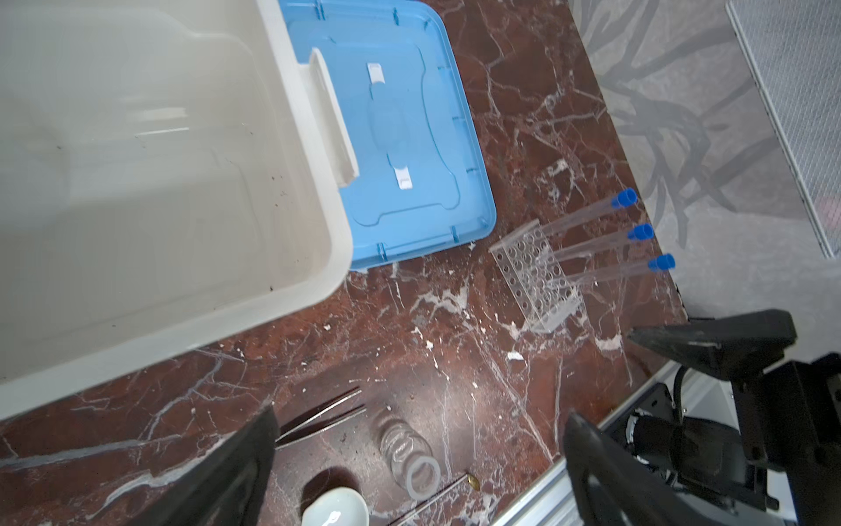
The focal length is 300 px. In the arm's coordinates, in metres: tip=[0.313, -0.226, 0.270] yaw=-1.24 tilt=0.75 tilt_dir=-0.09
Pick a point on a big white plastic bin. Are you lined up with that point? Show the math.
Big white plastic bin: at (179, 161)
Going straight down, the gripper lands at: (332, 359)
Offset right in the image ≈ -0.163 m
Offset up in the image ≈ 0.188 m
Image right, in the arm's axes = (cos(yaw), sin(yaw)) = (cos(-1.24), sin(-1.24)) = (0.325, -0.946)
Image up, in the arm's axes = (-sin(yaw), cos(yaw)) = (0.946, 0.325)
Move = offset right · image right + offset up · image up = -0.163 · (0.325, -0.946) + 0.188 · (0.946, 0.325) = (0.125, 0.215) m
New position = tip + move = (0.313, -0.226) + (0.125, 0.215) = (0.438, -0.011) m
Distance to move = √(0.125² + 0.215²) = 0.249 m
Lined up (within 0.02 m)? 0.249 ≥ 0.02, so no
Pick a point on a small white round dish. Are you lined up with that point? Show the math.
Small white round dish: at (340, 508)
Going straight down, the gripper lands at: (332, 359)
Offset right in the image ≈ 0.015 m
Offset up in the image ≈ -0.137 m
Image right, in the arm's axes = (cos(yaw), sin(yaw)) = (cos(-1.24), sin(-1.24)) = (0.325, -0.946)
Image up, in the arm's axes = (-sin(yaw), cos(yaw)) = (0.946, 0.325)
Move = offset right · image right + offset up · image up = 0.015 · (0.325, -0.946) + (-0.137) · (0.946, 0.325) = (-0.125, -0.059) m
New position = tip + move = (0.313, -0.226) + (-0.125, -0.059) = (0.188, -0.285) m
Distance to move = √((-0.125)² + (-0.059)²) = 0.138 m
Lined up (within 0.02 m)? 0.138 ≥ 0.02, so no
